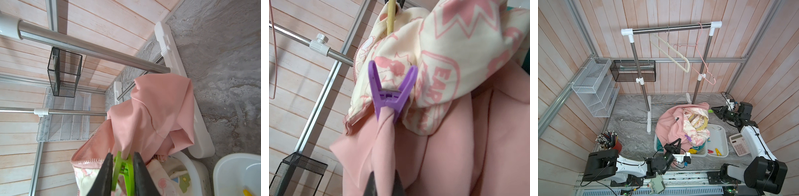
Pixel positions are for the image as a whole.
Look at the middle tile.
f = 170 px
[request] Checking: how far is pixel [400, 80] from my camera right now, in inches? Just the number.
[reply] 4.7
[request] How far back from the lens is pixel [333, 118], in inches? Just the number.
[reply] 26.7
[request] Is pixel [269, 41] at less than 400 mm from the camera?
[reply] nope
